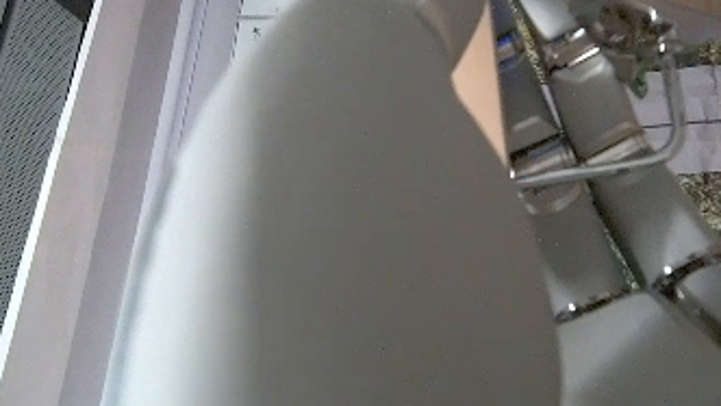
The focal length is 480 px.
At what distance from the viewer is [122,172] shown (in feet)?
2.008

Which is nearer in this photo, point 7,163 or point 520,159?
point 520,159

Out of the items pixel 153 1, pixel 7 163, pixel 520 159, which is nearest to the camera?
pixel 520 159

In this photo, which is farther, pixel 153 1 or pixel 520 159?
pixel 153 1

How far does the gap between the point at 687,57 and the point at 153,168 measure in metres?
0.591

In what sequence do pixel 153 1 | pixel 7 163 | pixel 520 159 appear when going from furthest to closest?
pixel 7 163 → pixel 153 1 → pixel 520 159

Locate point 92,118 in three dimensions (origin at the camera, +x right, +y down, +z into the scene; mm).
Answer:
(-317, -94, 639)

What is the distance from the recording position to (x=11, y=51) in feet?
4.357

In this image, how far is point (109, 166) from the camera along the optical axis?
0.620 metres

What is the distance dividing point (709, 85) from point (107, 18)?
722mm

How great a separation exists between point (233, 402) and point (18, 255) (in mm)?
1461

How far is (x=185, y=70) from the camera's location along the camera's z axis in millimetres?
633

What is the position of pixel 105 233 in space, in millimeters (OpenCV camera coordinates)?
(-280, 32, 591)

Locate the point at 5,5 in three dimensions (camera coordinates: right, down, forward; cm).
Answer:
(-85.2, -44.5, 132.3)

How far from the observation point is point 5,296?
1.233m

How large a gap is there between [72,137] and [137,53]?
12.5 cm

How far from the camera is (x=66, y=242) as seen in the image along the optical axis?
1.933ft

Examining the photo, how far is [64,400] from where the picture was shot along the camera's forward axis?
537 millimetres

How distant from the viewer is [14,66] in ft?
4.357

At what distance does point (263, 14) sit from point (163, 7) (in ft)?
0.495

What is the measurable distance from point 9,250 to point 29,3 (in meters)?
0.589

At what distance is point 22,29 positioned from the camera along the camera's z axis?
1.358 m
